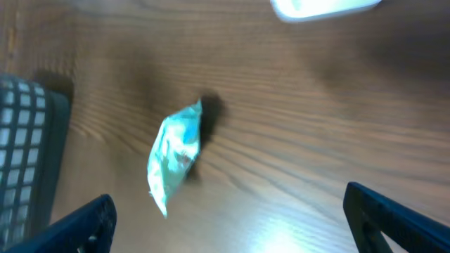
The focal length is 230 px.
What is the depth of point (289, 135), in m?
0.224
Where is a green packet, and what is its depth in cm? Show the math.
Location: (176, 150)
Edge pixels: (155, 200), (194, 104)
Size in the image = √((194 - 155)² + (200 - 104)²) = 104 px
Real size ≈ 11.3 cm
Depth = focal length × real size / size in the image = 230 × 11.3 / 104 = 25.0 cm
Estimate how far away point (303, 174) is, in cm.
21.5
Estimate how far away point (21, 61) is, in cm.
59.5
